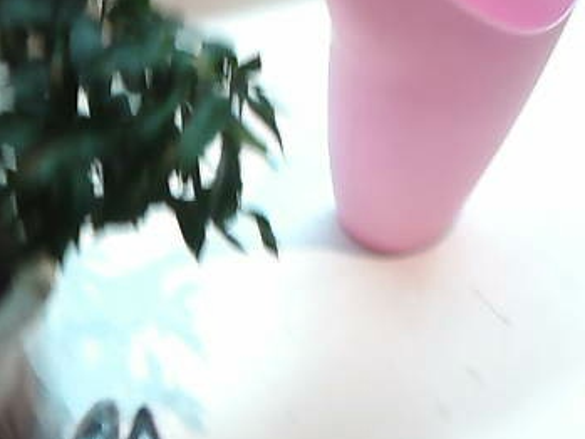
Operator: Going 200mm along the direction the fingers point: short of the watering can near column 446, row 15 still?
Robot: Yes.
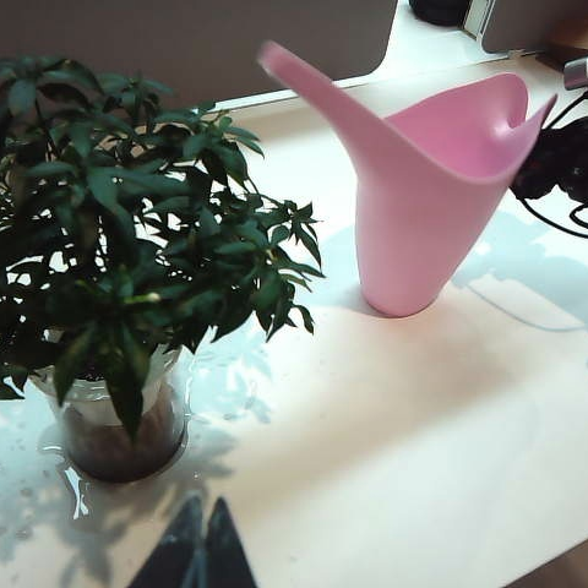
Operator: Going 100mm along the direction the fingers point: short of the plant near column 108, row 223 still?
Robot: Yes.
